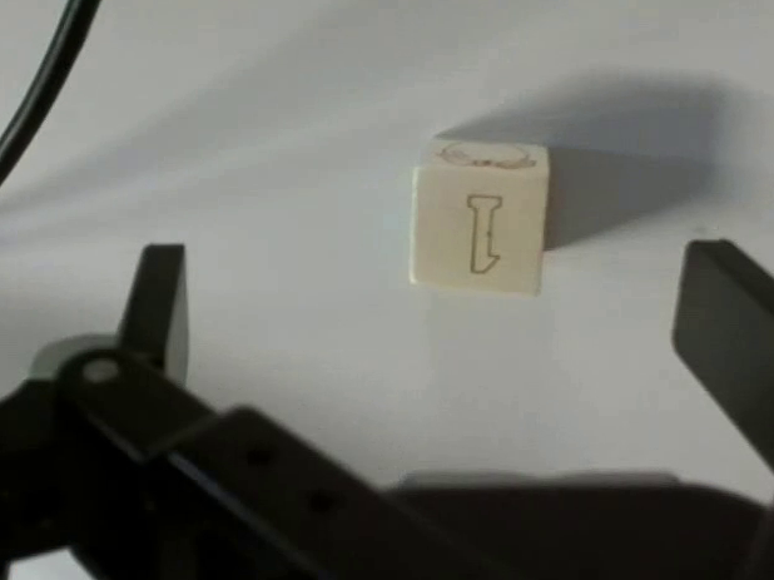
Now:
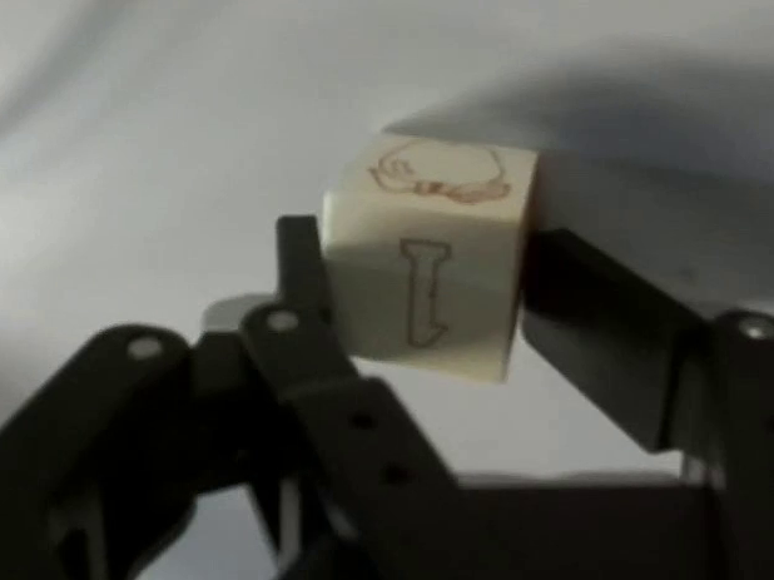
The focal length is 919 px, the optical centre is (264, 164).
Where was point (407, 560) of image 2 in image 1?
on the gripper
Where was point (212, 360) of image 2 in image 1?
on the gripper
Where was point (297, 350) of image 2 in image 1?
on the gripper
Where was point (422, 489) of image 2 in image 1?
on the gripper
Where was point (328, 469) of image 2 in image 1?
on the gripper
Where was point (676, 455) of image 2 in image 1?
on the gripper
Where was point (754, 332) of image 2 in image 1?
on the gripper
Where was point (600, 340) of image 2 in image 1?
on the gripper
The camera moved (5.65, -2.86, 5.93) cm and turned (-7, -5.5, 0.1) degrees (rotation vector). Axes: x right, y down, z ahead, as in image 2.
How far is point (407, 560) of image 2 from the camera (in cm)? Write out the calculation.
In image 1: it moves with the camera, so can't triangulate
Depth ≈ 7.5 cm
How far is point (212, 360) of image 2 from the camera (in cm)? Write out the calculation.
In image 1: it moves with the camera, so can't triangulate
Depth ≈ 12.5 cm
